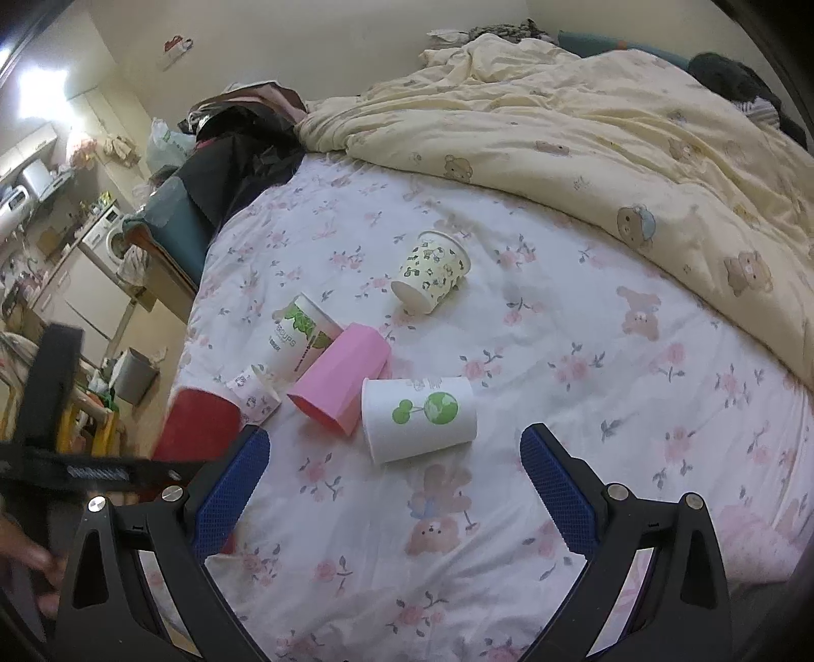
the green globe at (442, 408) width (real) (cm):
2.5
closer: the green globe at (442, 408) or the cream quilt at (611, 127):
green globe
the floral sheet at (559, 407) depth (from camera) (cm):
23.4
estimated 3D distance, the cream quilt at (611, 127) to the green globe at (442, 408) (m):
0.549
